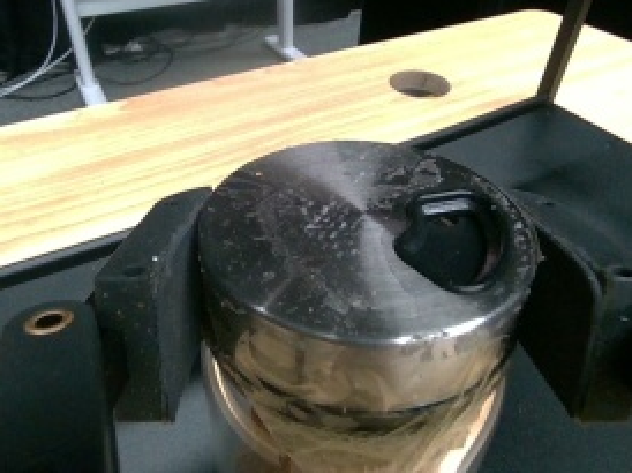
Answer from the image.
The span of the metal lid from edge to edge is four centimetres.
In camera coordinates, the metal lid has a depth of seven centimetres.
